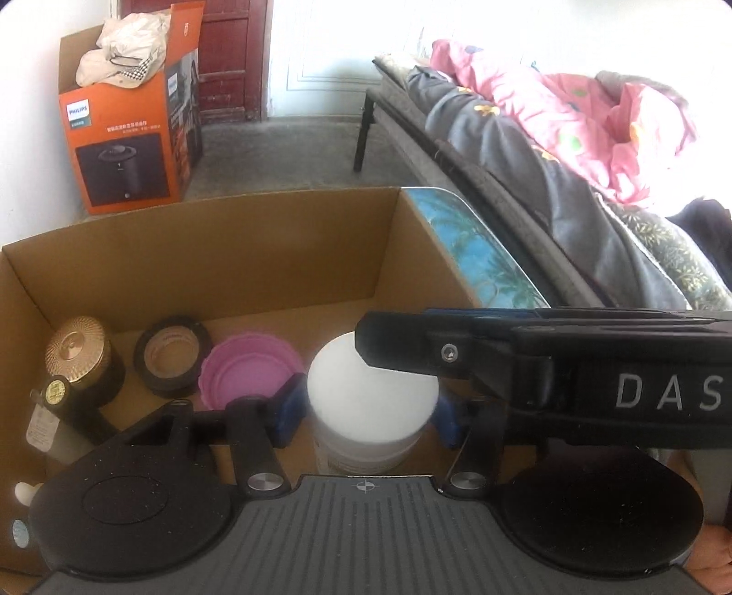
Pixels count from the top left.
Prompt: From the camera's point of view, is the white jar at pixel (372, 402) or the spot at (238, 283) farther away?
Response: The spot at (238, 283) sits farther back.

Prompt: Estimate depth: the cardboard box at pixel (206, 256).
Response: That's 0.208 meters.

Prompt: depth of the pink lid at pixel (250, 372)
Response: Its depth is about 0.215 meters.

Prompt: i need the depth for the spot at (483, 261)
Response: Depth: 0.368 meters.

